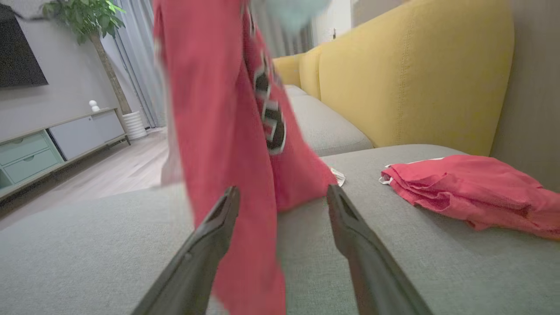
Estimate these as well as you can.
The camera is separated from the spot at (310, 263) by 22.2 cm.
The estimated depth of the spot at (509, 131) from the camera is 53.4 cm.
Between the spot at (75, 245) and the spot at (455, 303), the more distant from the lens is the spot at (75, 245).
The spot at (314, 286) appears at a camera distance of 20.1 cm.
Weighing the spot at (521, 211) against the spot at (114, 183) for camera distance, the nearer is the spot at (521, 211).
Taking depth into account, the spot at (314, 286) and the spot at (310, 263) are 2.5 cm apart.
